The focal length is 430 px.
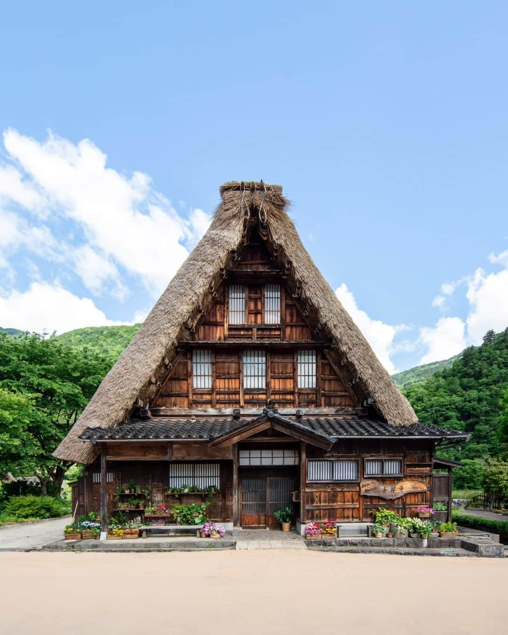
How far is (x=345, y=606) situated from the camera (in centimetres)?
708

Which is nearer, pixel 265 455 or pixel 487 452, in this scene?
pixel 265 455

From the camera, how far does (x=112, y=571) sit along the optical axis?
9406 millimetres

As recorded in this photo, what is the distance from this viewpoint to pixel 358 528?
13.0 meters

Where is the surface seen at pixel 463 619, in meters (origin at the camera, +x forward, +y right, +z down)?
(6.71, 3.27, 4.71)

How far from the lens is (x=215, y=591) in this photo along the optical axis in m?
7.82

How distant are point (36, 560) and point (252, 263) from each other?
35.3 feet

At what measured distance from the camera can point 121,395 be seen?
13195mm

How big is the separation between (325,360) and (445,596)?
801cm

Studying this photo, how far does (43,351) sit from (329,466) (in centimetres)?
1840

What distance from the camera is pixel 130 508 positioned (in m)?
13.0

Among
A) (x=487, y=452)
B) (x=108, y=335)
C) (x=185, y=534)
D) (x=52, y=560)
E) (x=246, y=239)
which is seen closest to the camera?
(x=52, y=560)

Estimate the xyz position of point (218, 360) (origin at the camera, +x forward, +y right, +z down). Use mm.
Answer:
(14695, -1229, 1453)

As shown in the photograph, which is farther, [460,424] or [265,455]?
[460,424]

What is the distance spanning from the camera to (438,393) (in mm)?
38062

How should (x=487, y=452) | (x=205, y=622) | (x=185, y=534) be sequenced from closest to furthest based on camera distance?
(x=205, y=622)
(x=185, y=534)
(x=487, y=452)

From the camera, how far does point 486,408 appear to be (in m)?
34.2

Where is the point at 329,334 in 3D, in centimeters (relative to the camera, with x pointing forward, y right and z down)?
(1419, 250, 57)

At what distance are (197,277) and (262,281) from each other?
7.69ft

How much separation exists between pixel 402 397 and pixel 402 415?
910 millimetres

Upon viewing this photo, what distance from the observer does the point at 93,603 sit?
23.9 ft

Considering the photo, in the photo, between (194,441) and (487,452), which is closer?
(194,441)

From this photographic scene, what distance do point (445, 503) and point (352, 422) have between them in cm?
616
